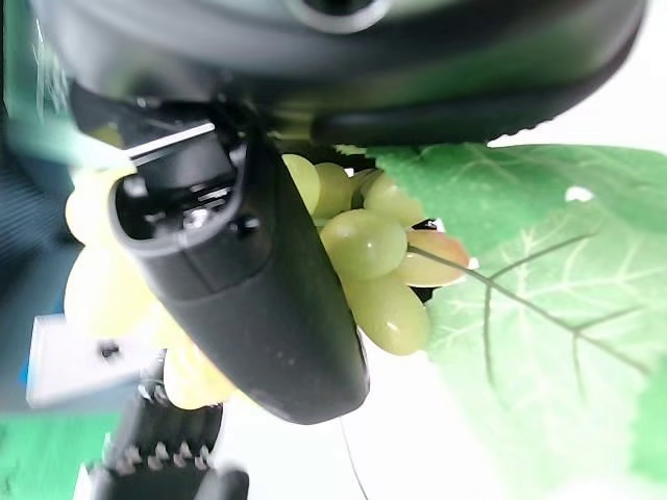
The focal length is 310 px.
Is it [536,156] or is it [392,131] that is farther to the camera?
[536,156]

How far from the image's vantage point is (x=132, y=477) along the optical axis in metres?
0.205

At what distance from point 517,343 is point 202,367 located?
98 millimetres

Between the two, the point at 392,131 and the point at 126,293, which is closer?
the point at 392,131

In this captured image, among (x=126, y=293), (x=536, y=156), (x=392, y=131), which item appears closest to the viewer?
(x=392, y=131)

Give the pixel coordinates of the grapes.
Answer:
(366,270)

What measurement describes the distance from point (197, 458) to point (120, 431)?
0.198 feet

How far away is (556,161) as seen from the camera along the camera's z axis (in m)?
0.117

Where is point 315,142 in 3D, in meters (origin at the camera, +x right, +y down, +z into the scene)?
(-0.003, -0.024, 0.064)

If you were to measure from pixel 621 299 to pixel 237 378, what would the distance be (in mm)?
108

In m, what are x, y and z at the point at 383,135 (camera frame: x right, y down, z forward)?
(0.010, -0.025, 0.063)

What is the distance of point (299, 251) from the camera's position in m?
0.066

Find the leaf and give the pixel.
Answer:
(542, 302)

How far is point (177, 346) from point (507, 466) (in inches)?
4.54

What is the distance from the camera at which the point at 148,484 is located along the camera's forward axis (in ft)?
0.688

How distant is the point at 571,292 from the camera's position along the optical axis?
93mm

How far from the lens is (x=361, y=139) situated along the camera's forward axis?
0.207 feet

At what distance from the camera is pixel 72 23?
0.039m

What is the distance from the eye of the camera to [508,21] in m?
0.042
